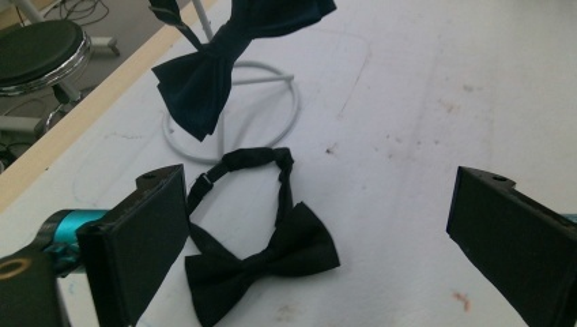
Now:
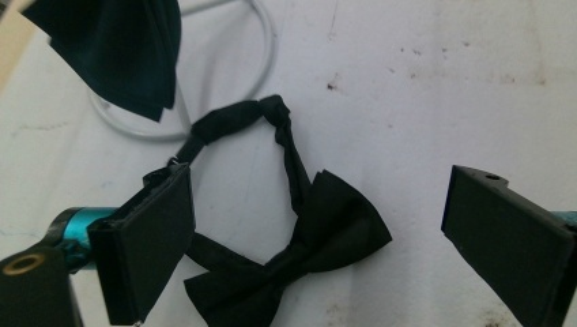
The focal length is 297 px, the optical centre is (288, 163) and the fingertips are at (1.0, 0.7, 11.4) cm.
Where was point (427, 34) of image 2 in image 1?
[409, 130]
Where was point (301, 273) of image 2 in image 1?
[267, 271]
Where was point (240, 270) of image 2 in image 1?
[225, 258]
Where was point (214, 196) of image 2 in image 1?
[223, 208]
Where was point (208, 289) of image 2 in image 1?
[201, 265]
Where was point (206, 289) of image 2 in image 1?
[199, 264]
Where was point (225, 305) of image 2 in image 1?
[208, 283]
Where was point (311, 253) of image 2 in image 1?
[277, 258]
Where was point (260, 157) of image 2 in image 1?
[265, 188]
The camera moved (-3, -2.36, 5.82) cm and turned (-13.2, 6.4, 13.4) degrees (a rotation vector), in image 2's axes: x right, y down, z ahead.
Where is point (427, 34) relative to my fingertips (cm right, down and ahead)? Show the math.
Match in image 1: (409, 130)
Lens distortion: small
Without the rotation = (409, 130) rotated by (13.2, -6.4, -13.4) degrees = (359, 36)
Parallax in x = 359 - 427 = -68 px
Pixels from centre = 359 - 288 = 71 px
Depth = (focal length * move right - pixels from centre * move ahead) / parallax = (297 * (-3) - 71 * 5.82) / (-68) = (-891 - 413.22) / (-68) = -1304.22 / (-68) = 19.2 cm
Right of the camera: about 9.1 cm
Down from the camera: about -8.4 cm
Offset = (right, down, depth) - fingertips = (9.1, -8.4, 19.2) - (1.0, 0.7, 11.4) = (8.1, -9.1, 7.8) cm
Between the fingers? no
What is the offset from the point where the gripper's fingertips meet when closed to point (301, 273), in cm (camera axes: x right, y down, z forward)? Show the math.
Match in image 1: (267, 271)
Lens distortion: small
Without the rotation = (267, 271) rotated by (13.2, -6.4, -13.4) degrees = (252, 205)
Parallax in y = 205 - 273 = -68 px
Pixels from centre = 205 - 163 = 42 px
Depth = (focal length * move down - pixels from centre * move ahead) / parallax = (297 * (-2.36) - 42 * 5.82) / (-68) = (-700.92 - 244.44) / (-68) = -945.36 / (-68) = 13.9 cm
Right of the camera = (x - centre x) * depth / focal length = (301 - 288) * 13.9 / 297 = 0.6 cm
Down from the camera = (y - centre y) * depth / focal length = (273 - 163) * 13.9 / 297 = 5.1 cm
Offset = (right, down, depth) - fingertips = (0.6, 5.1, 13.9) - (1.0, 0.7, 11.4) = (-0.4, 4.4, 2.5) cm
Between the fingers? no
